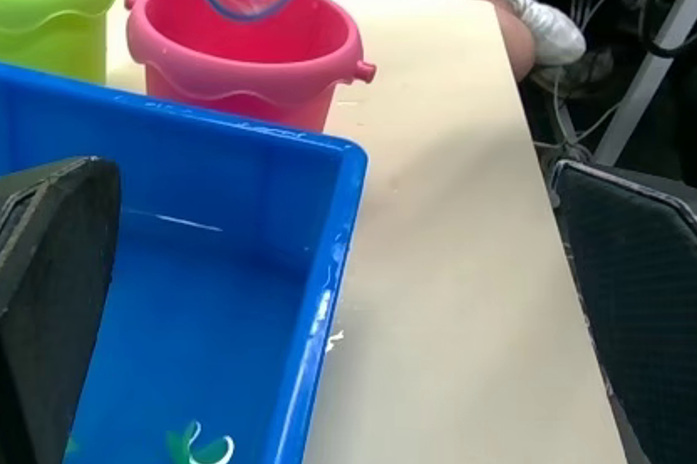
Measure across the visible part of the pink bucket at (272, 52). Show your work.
Real size ≈ 11.4 cm
Opposite edges: (129, 21), (373, 74)
Apparent size = √((373 - 129)² + (74 - 21)²) = 250 px
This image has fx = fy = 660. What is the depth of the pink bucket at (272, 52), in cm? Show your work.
Depth = focal length × real size / apparent size = 660 × 11.4 / 250 = 30.1 cm
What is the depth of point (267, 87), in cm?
28.1
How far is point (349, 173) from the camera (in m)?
0.25
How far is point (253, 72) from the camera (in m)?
0.28
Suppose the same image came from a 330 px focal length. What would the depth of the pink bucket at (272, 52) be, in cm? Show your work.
Depth = focal length × real size / apparent size = 330 × 11.4 / 250 = 15.0 cm
